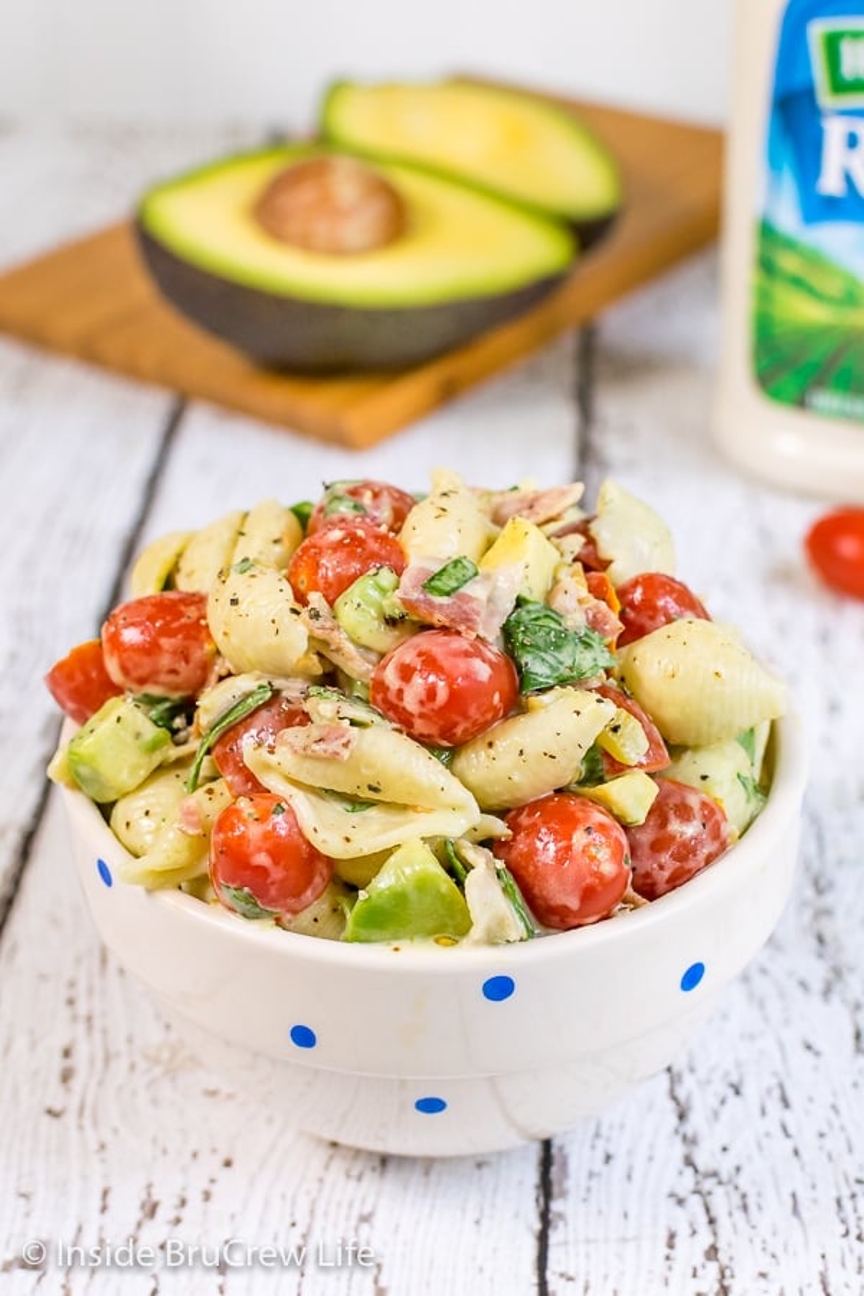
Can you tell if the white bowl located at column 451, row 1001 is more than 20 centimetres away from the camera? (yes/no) Yes.
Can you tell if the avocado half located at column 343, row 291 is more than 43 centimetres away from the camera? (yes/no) Yes.
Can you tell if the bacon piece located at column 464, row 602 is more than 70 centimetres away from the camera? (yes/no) No.
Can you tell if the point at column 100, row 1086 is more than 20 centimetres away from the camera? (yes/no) Yes.
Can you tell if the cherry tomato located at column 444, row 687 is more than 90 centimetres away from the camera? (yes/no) No.
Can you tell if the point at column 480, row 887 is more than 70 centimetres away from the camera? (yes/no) No.
